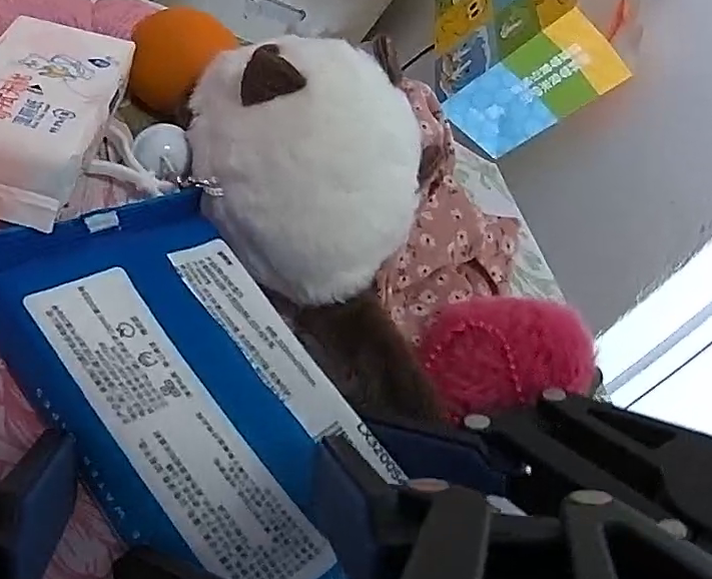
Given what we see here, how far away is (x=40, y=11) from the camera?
0.839 feet

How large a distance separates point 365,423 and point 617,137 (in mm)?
637

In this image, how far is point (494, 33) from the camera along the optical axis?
2.477ft

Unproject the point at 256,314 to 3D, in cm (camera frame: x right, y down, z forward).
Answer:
(-2.7, 0.7, 20.1)

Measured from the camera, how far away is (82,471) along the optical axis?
0.496ft

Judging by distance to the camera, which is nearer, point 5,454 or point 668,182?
point 5,454

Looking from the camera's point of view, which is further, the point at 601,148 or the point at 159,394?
the point at 601,148

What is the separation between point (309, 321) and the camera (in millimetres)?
232

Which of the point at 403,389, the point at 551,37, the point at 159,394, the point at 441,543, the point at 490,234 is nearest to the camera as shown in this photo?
the point at 441,543

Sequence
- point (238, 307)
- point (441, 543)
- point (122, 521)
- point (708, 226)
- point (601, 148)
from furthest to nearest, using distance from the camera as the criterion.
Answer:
point (601, 148), point (708, 226), point (238, 307), point (122, 521), point (441, 543)

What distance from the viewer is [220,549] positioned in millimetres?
154

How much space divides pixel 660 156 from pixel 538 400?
0.579 metres

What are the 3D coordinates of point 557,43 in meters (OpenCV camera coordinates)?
(0.207, -0.237, 0.696)

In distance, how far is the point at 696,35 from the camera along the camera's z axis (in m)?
0.681

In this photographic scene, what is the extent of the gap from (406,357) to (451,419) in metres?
0.024

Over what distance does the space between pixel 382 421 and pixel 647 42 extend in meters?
0.683

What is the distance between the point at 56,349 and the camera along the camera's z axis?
0.163m

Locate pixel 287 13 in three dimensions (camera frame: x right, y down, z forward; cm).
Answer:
(-9.0, -41.2, 106.8)

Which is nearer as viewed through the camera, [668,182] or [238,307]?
[238,307]

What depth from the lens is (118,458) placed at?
154 mm

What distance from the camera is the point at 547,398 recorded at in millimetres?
198

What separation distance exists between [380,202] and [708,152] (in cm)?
55.3

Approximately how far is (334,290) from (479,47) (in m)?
0.610
